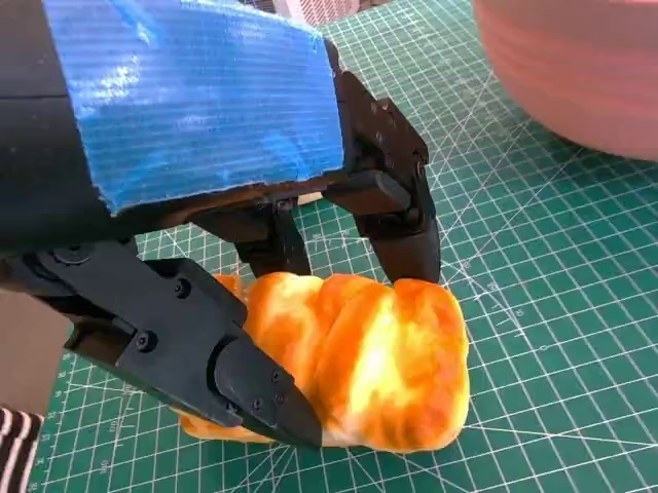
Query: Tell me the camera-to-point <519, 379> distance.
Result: 14.6 cm.
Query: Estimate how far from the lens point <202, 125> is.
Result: 6.1 cm.
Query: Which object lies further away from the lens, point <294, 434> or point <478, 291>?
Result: Point <478, 291>.
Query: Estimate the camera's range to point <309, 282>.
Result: 13.9 cm.
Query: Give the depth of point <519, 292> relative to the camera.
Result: 16.7 cm.
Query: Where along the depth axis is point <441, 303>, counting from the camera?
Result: 13.3 cm.
